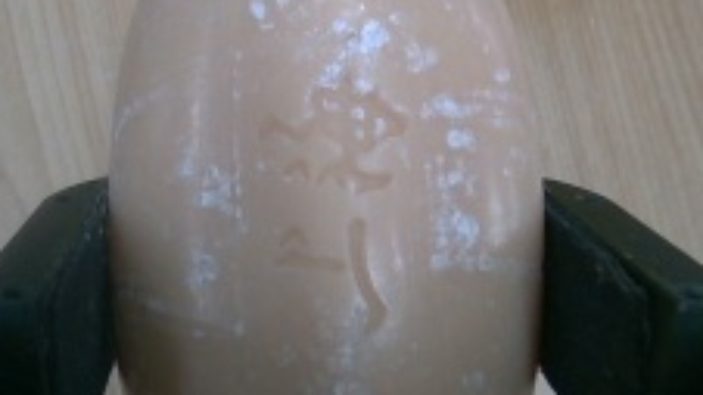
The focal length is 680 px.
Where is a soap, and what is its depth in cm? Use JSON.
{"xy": [325, 219], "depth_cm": 7.5}
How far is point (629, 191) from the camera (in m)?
0.18
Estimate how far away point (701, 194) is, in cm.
17.6
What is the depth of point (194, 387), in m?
0.08
